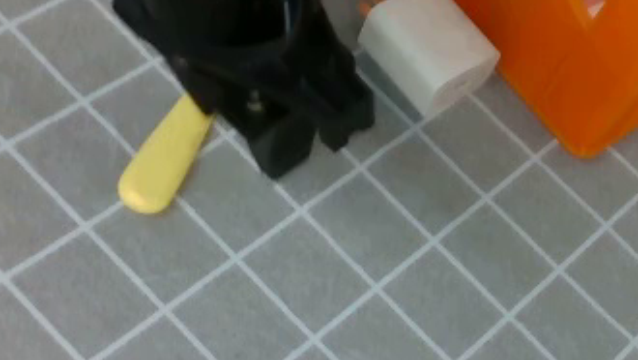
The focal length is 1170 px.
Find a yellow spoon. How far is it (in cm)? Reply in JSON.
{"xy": [155, 173], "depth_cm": 49.0}
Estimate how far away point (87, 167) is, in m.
0.486
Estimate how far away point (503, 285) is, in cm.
52.8
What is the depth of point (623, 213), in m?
0.570
